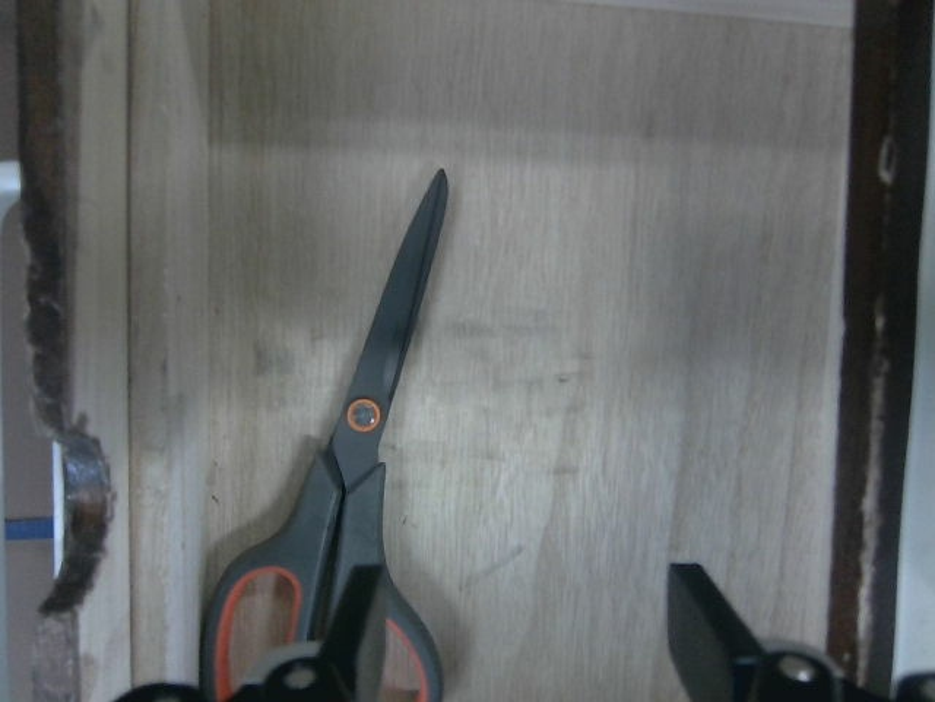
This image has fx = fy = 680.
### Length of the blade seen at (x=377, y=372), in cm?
9.7 centimeters or so.

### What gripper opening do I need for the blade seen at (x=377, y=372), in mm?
Roughly 13 millimeters.

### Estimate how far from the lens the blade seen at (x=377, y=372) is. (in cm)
The camera is 21.5 centimeters from the blade seen at (x=377, y=372).

